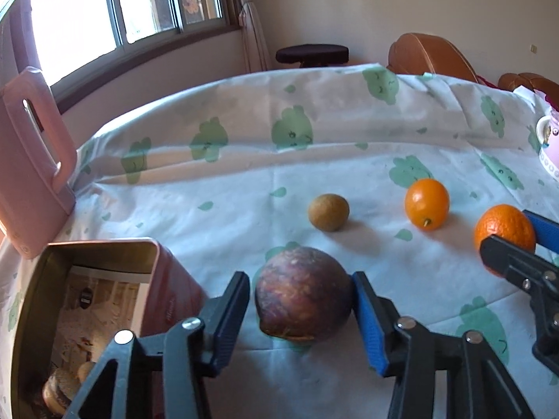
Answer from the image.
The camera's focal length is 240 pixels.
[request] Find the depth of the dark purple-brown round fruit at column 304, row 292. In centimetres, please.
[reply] Estimated at 9.2 centimetres.
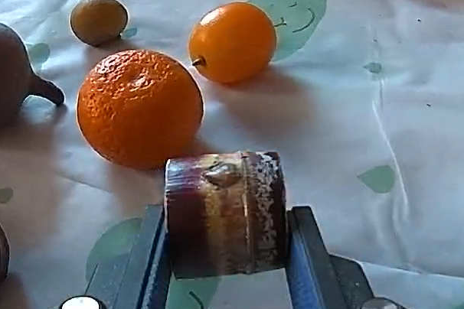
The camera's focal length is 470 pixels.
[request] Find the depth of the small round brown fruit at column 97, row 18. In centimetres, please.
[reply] Estimated at 22.8 centimetres.
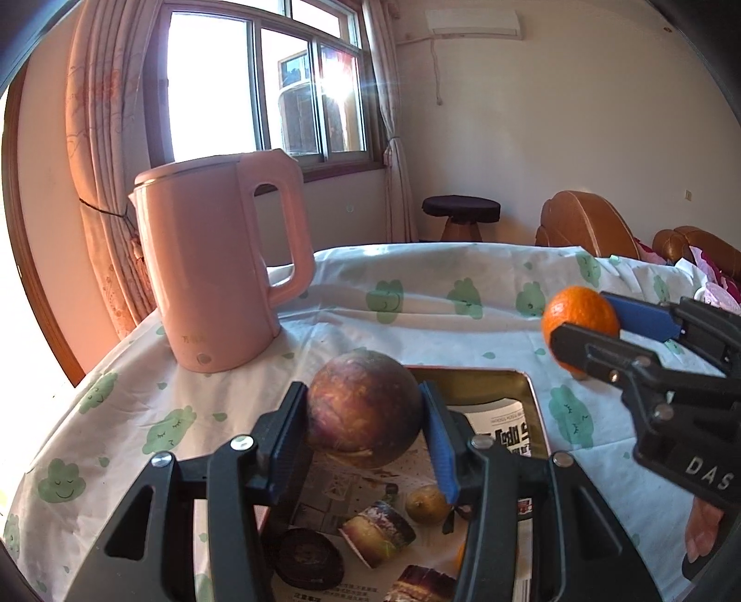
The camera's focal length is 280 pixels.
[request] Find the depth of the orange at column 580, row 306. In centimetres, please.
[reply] Estimated at 10.3 centimetres.
